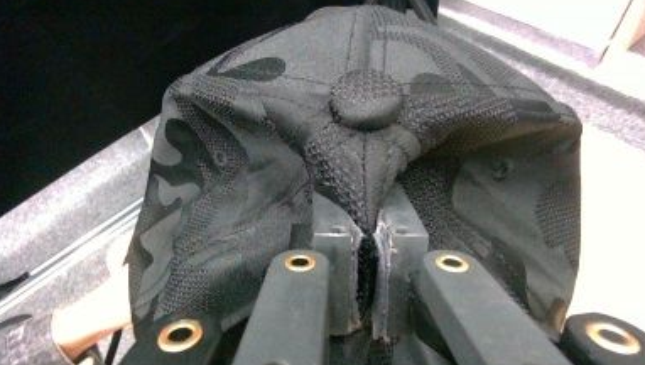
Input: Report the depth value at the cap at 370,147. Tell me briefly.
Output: The depth of the cap at 370,147 is 3.9 inches.
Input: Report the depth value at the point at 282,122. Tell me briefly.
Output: The depth of the point at 282,122 is 4.2 inches.
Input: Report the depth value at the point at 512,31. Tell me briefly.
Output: The depth of the point at 512,31 is 57.5 inches.
